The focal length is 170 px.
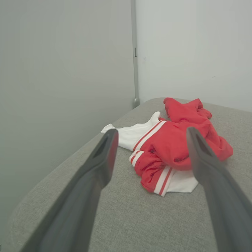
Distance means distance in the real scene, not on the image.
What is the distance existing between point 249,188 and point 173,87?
1.865 ft

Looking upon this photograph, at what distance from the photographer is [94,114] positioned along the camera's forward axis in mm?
668

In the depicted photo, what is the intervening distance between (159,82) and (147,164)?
572 millimetres

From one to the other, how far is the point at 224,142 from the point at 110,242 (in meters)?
0.20

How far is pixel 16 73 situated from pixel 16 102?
0.222 ft

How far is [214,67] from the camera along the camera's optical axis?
0.59 metres

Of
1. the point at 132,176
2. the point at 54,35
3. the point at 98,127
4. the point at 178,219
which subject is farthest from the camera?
the point at 98,127

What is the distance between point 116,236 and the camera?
207 mm

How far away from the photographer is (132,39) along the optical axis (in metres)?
0.70

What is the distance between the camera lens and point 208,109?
0.44 metres

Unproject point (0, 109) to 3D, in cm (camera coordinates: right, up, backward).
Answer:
(-28.0, 3.8, -43.8)

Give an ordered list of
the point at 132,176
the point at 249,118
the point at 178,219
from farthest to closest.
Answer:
the point at 249,118, the point at 132,176, the point at 178,219

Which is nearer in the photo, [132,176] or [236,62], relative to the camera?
[132,176]

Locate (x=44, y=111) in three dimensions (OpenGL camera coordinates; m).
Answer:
(-0.220, 0.041, -0.520)

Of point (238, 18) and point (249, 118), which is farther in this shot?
point (238, 18)

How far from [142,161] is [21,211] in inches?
6.86

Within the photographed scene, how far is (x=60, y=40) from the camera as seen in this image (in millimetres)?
493

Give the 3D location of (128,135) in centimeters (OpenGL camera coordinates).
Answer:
(0.6, -2.0, -34.7)

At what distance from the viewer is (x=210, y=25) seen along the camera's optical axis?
53.9cm

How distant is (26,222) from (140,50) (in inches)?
27.51

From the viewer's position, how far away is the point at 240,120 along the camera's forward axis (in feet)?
1.22

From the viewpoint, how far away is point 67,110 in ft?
1.90
